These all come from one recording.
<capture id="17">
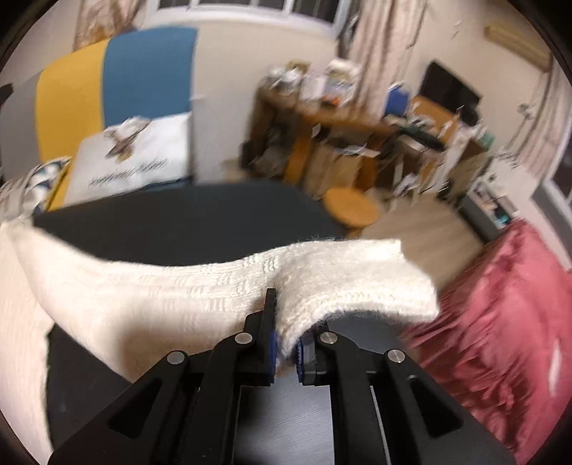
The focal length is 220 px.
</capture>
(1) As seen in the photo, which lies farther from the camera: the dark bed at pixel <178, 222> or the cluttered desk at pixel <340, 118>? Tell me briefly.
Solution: The cluttered desk.
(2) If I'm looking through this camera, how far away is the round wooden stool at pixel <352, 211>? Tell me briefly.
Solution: I'd estimate 85.9 cm.
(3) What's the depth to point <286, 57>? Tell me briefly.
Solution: Roughly 87.5 cm.
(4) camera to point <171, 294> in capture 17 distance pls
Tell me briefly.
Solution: It's 14.7 cm away.
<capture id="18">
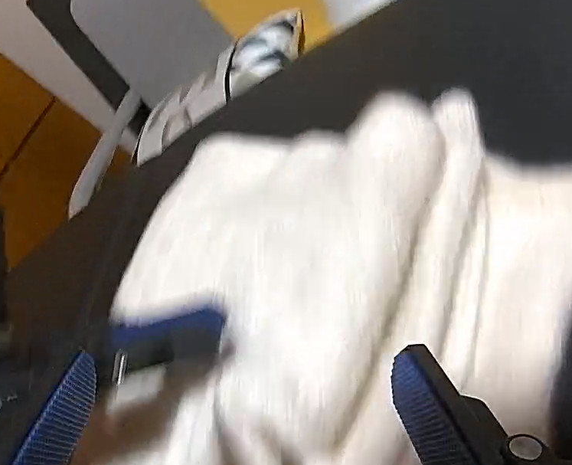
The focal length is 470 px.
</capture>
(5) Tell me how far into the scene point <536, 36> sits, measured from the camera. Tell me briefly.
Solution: 26.7 cm.
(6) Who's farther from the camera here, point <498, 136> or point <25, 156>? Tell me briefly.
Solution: point <25, 156>
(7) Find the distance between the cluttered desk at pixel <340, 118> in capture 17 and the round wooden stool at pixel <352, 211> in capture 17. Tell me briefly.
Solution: Around 37.6 cm, point to point.
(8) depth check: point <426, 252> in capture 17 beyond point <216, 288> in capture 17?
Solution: Yes.
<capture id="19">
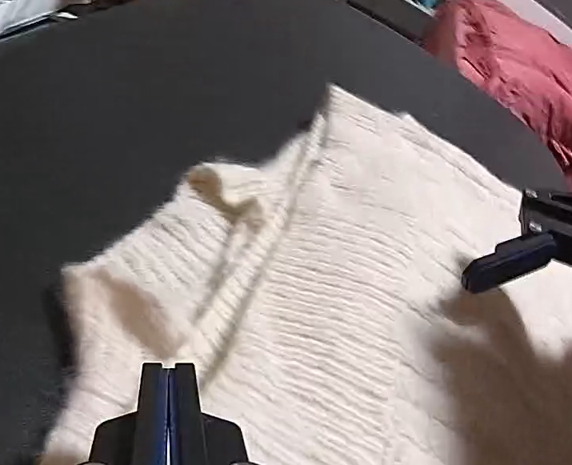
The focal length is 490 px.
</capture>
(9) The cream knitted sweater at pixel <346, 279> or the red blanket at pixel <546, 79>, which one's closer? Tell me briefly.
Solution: The cream knitted sweater is nearer the lens.
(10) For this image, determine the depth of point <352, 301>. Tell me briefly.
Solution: The camera is 22.6 cm from point <352, 301>.
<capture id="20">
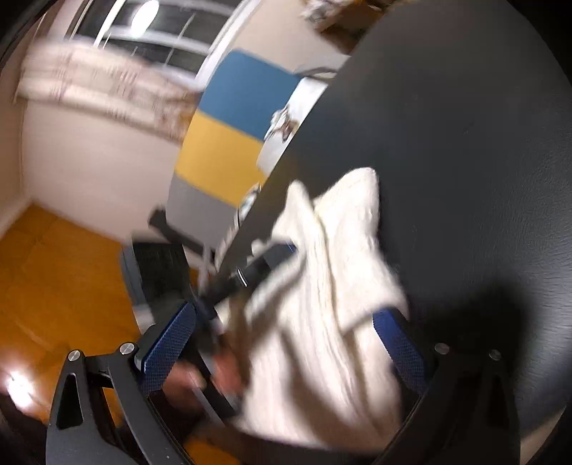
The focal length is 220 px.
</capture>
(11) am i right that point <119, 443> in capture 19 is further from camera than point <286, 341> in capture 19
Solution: No.
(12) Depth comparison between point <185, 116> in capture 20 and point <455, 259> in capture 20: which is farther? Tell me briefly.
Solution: Point <185, 116> in capture 20 is farther.
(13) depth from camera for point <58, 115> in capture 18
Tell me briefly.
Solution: I'd estimate 167.7 cm.
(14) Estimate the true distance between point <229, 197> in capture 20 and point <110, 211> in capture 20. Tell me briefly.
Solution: Approximately 106.6 cm.
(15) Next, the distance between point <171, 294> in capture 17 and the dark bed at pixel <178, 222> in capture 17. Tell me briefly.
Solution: That's roughly 15.5 cm.
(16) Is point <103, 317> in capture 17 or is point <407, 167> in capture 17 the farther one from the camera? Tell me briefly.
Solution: That's point <407, 167> in capture 17.
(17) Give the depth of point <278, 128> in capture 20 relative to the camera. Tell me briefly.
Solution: The depth is 82.0 cm.
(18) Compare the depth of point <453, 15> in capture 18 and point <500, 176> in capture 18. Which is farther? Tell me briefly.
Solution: Point <453, 15> in capture 18 is farther.
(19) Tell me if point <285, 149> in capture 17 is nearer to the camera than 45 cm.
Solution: No.
